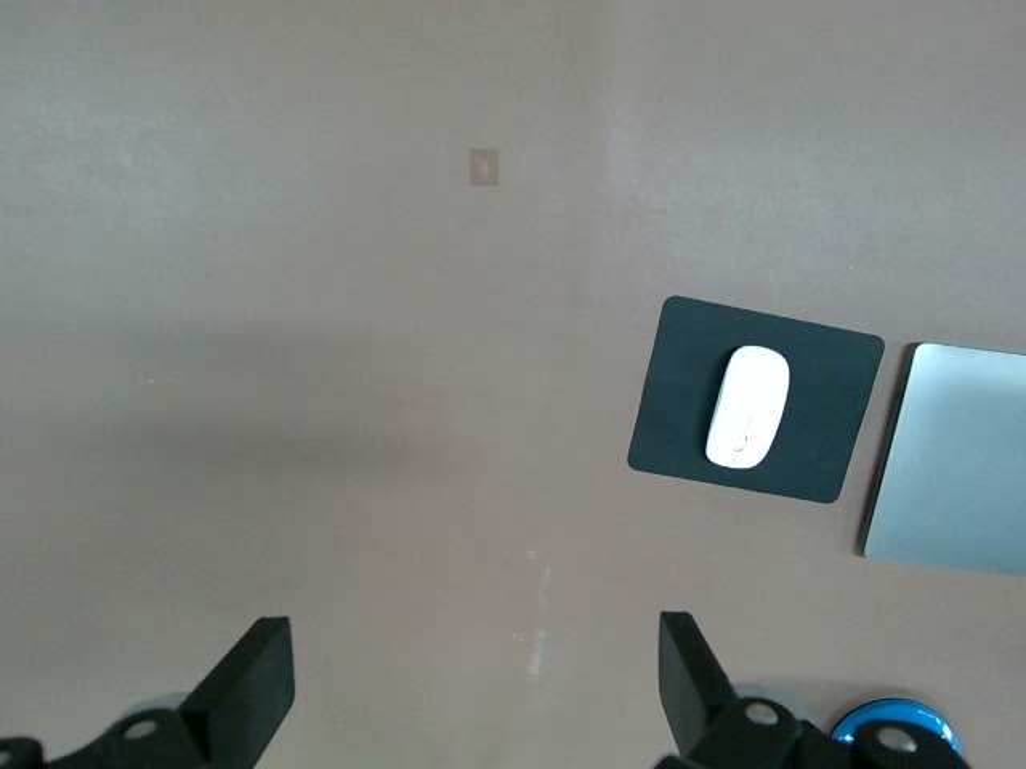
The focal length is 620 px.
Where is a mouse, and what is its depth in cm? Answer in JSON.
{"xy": [757, 380], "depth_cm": 54.2}
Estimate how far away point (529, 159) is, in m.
0.52
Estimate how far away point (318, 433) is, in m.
0.56
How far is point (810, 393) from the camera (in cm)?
56.4
